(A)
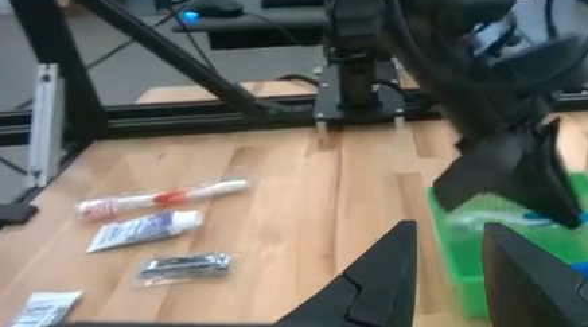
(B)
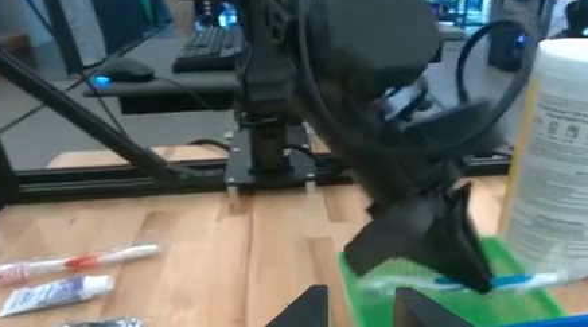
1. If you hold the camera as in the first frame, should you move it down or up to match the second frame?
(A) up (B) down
(A)
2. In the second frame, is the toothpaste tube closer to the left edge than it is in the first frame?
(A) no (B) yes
(B)
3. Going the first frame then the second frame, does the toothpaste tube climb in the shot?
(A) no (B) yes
(A)
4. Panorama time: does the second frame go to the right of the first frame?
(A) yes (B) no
(A)
